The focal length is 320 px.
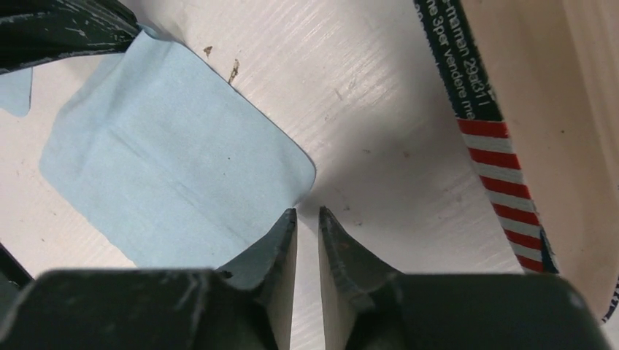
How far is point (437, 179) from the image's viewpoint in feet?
0.434

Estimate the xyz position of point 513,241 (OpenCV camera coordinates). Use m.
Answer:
(0.056, 0.017, 0.085)

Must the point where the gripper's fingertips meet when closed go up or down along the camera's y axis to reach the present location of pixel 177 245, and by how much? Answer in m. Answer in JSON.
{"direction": "down", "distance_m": 0.022}

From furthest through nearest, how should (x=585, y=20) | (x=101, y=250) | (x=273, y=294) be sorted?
(x=101, y=250) > (x=585, y=20) > (x=273, y=294)

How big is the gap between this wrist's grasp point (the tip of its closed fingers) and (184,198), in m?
0.073

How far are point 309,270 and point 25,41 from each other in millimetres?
156

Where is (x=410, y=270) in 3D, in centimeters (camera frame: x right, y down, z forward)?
(4.8, 4.4, 14.8)

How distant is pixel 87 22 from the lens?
4.92 inches

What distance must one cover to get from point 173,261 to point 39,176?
0.107 m

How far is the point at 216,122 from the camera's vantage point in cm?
15.4

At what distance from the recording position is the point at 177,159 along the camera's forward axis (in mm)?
167

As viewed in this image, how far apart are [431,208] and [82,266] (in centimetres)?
23.1

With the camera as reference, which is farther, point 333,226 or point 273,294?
point 333,226

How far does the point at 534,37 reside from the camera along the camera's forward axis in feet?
0.339

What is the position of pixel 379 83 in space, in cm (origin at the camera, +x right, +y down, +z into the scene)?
(2.8, -3.8, 12.8)

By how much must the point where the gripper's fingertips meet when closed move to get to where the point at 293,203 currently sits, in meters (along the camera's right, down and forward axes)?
(-0.007, -0.005, 0.006)

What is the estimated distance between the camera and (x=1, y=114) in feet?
0.640

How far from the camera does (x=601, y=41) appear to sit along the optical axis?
104mm

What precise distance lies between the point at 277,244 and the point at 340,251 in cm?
1.9

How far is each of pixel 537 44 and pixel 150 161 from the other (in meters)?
0.181

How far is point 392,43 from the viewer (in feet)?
0.400

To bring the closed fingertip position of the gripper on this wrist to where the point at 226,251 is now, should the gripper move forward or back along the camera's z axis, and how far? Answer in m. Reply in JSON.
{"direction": "forward", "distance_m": 0.027}

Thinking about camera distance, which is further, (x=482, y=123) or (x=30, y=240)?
(x=30, y=240)

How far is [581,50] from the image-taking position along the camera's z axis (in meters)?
0.105

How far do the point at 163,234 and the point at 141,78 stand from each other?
0.089 m

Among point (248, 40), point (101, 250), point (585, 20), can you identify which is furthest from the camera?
point (101, 250)

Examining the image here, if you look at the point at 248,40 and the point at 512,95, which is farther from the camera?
the point at 248,40
